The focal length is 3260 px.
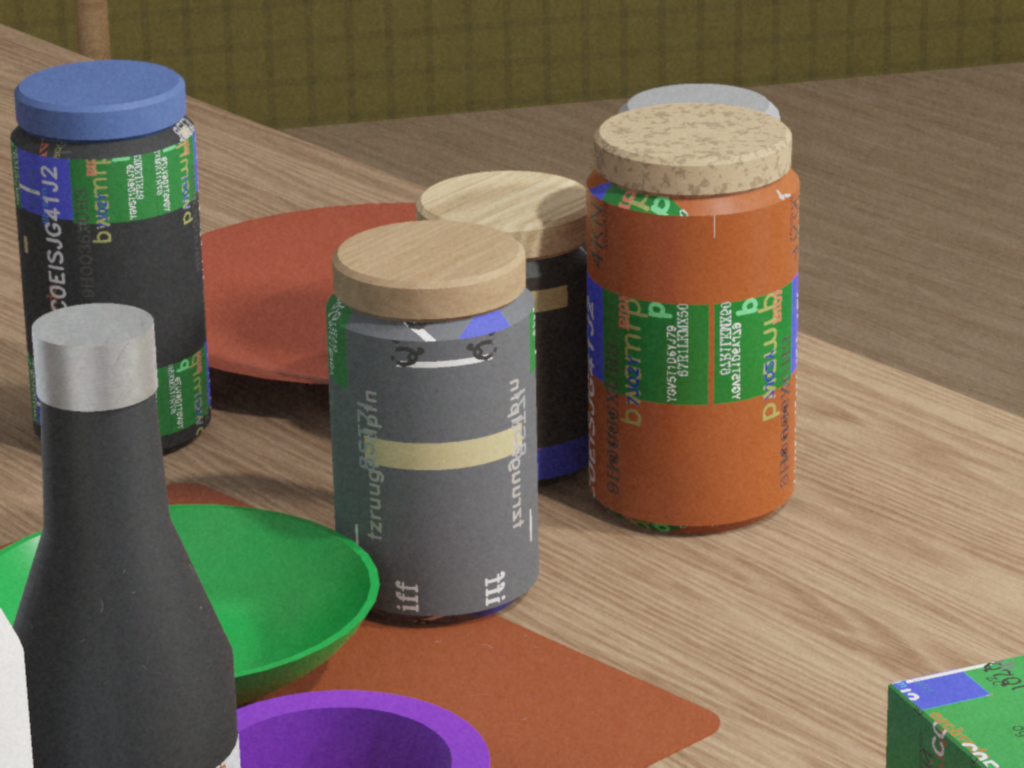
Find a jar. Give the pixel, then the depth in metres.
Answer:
(115, 217), 1.267 metres

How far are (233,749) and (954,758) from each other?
0.195m

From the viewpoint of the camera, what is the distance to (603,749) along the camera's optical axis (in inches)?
42.50

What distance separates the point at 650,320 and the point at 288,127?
3.207m

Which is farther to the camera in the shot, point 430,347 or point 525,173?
point 525,173

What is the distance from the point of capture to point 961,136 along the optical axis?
4.288m

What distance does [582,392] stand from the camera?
4.172ft

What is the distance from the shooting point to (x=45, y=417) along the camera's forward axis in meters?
0.807

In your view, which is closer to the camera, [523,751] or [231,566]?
[523,751]

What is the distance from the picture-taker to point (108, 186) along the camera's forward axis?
126.2 cm

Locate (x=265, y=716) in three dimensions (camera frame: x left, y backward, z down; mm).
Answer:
(80, -1054, 107)

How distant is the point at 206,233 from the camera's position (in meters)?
1.505

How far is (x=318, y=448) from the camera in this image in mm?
1322

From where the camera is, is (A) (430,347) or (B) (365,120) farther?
(B) (365,120)

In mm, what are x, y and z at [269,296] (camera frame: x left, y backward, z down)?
(110, -1475, -40)

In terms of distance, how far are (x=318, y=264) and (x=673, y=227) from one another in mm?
349

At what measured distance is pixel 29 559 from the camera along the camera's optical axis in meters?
1.167

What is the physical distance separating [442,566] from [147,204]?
21.3cm
